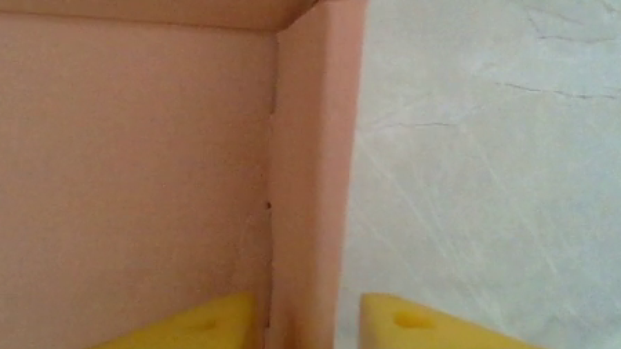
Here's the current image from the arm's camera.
I need to move sideways to line up with the box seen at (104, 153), and the move is 3.9 centimeters to the left.
Looking through the wrist camera, the vertical separation between the gripper's forward line and the box is 2.0 centimeters up.
